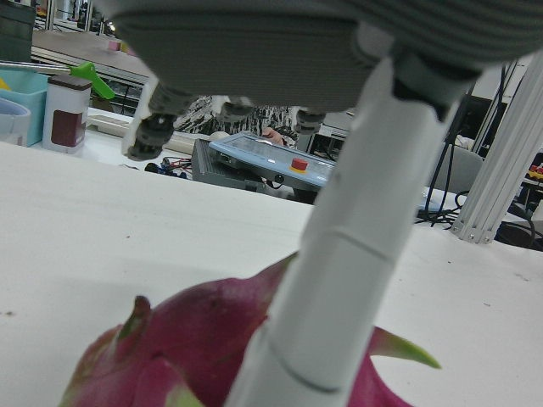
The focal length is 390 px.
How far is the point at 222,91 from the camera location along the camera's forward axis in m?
0.099

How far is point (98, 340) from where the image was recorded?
161 mm

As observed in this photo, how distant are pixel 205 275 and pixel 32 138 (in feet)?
1.776

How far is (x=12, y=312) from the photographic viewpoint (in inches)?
9.62

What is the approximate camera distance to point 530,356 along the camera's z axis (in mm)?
370

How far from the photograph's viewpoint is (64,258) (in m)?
0.311

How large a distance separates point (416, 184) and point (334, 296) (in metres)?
0.024

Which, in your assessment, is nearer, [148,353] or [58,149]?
[148,353]

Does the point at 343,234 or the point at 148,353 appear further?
the point at 148,353

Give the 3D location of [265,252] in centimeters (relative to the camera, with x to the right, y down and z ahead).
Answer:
(-0.7, 5.4, 41.7)

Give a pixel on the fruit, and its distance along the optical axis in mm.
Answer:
[196,348], 135 mm

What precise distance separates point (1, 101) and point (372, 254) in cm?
74.1

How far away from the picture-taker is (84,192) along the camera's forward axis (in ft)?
1.401

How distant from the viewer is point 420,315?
38.4 centimetres

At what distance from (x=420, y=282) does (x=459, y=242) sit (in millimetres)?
226

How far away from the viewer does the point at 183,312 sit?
14.8cm

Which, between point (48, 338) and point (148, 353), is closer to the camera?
point (148, 353)

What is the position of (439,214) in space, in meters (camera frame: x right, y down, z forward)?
(0.328, 0.026, 0.771)
